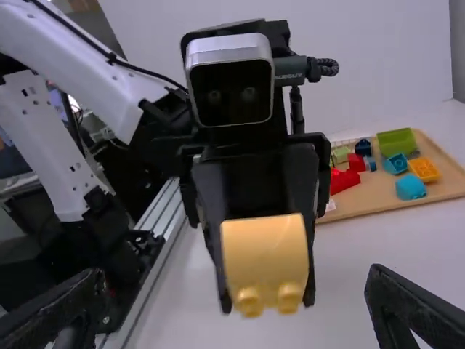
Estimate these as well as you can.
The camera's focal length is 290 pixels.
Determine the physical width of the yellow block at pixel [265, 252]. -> 3.4 cm
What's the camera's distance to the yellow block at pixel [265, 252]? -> 11.4 cm
